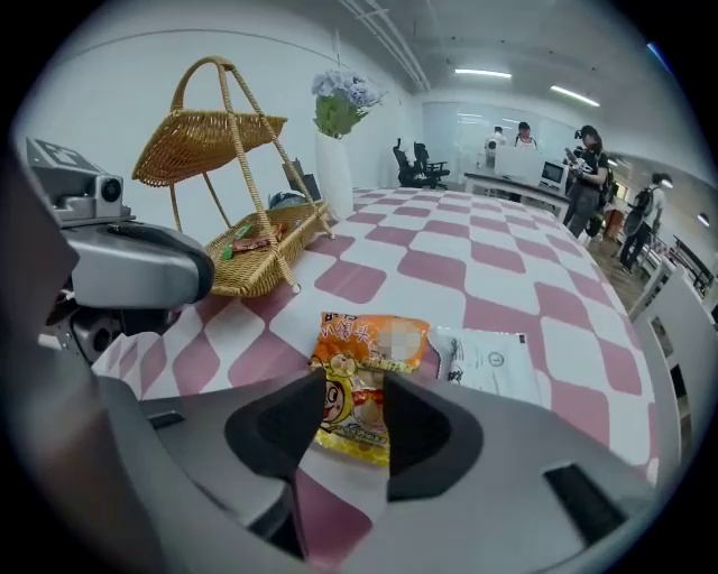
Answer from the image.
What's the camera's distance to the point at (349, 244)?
about 27.8 cm

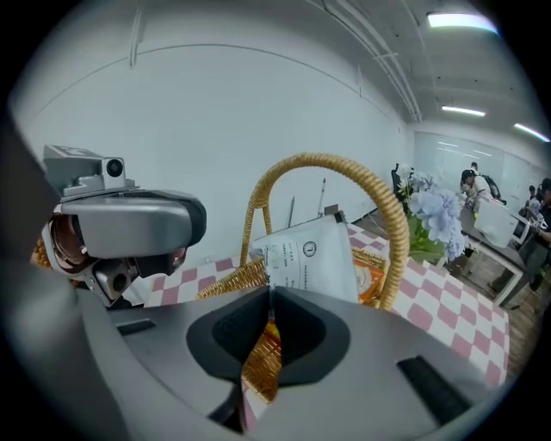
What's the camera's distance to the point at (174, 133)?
about 62.5 cm

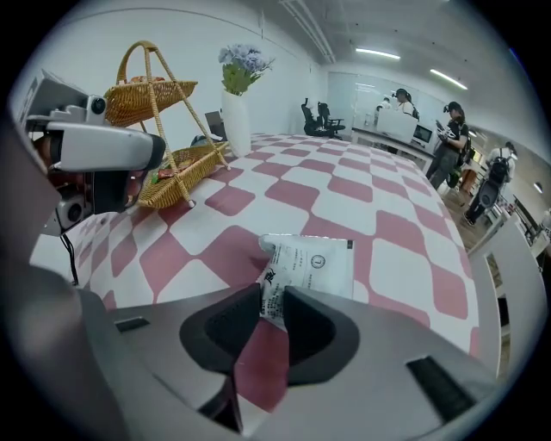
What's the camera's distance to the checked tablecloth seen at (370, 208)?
about 17.2 cm

